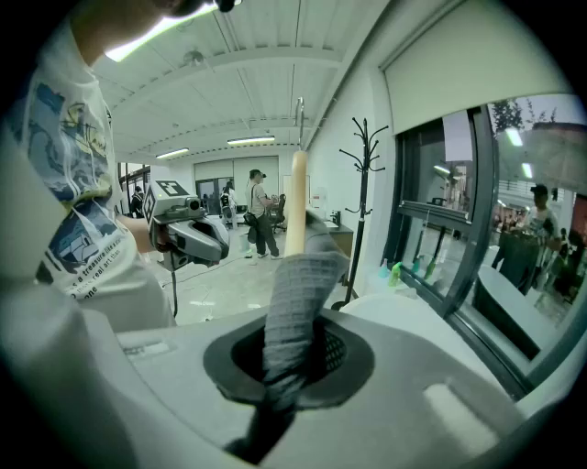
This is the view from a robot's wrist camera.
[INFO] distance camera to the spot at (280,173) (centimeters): 454.5
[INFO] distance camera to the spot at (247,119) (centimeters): 254.4
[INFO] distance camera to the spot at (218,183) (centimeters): 452.8
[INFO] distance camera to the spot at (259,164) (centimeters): 442.9
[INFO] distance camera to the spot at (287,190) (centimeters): 457.9
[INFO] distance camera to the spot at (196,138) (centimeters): 284.1
